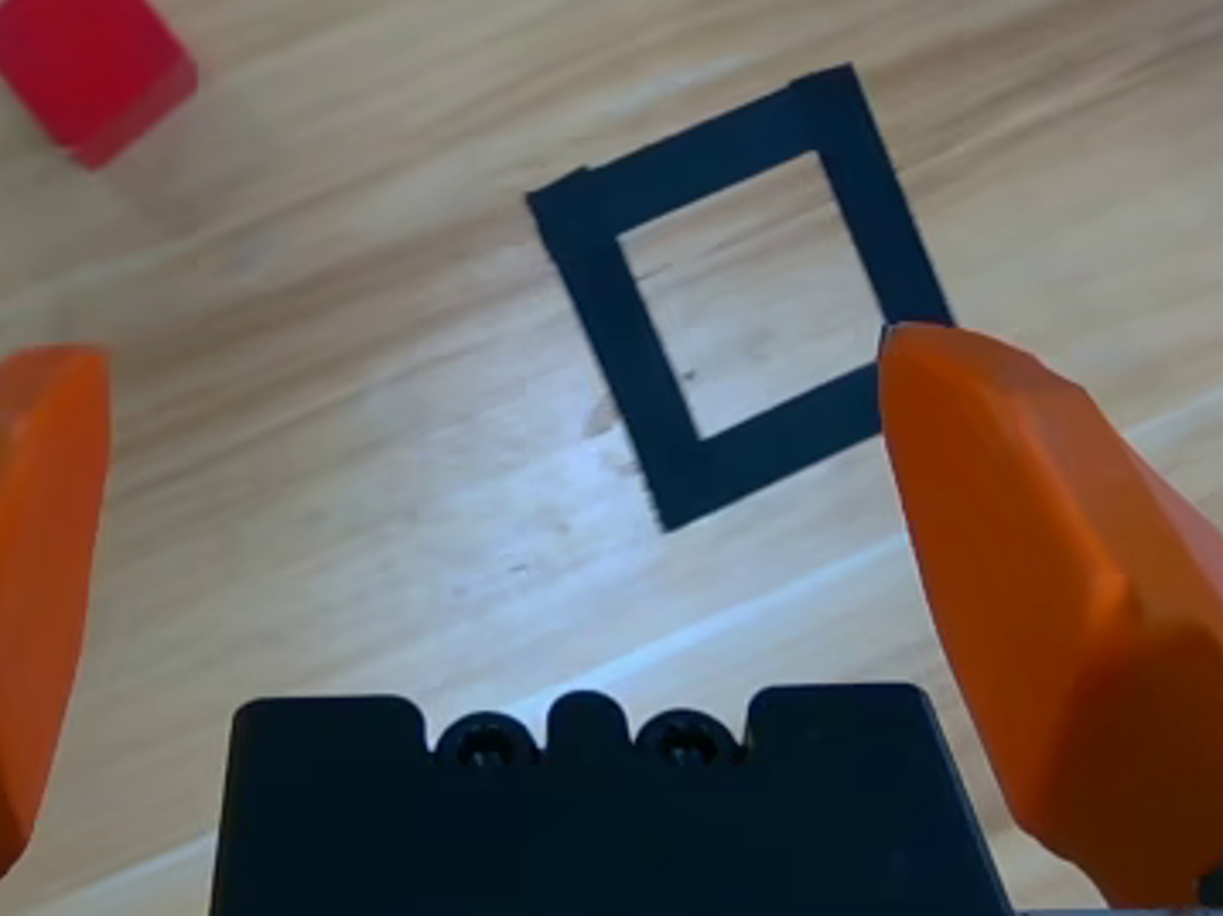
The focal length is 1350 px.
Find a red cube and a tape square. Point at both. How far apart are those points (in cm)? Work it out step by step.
Red cube: at (80, 49), depth ≈ 33.0 cm
Tape square: at (746, 292), depth ≈ 38.2 cm
Offset across the image ≈ 18.6 cm
Depth offset = 38.2 - 33.0 = 5.2 cm
Straight-line distance = √(offset across the image² + depth offset²) = √(18.6² + 5.2²) = 19.3 cm
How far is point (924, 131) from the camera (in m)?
0.385
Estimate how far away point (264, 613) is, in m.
0.372
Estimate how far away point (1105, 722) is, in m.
0.099
